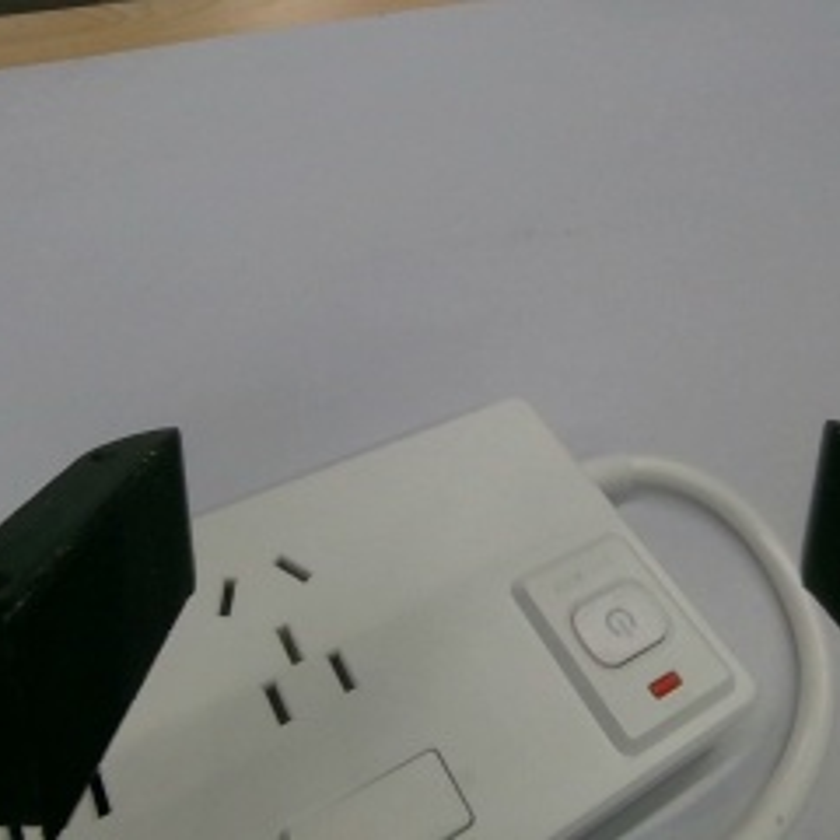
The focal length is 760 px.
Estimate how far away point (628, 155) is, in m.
0.308
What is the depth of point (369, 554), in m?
0.155
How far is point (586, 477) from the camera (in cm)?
17.4
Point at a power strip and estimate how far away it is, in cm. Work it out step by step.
Pixel: (446, 673)
Opposite edges: (108, 780), (659, 573)
Size in the image = √((659 - 108)² + (780 - 573)²) = 589 px
Actual size ≈ 11.0 cm
Distance from the camera = focal length · actual size / size in the image = 760 · 11.0 / 589 = 14.2 cm
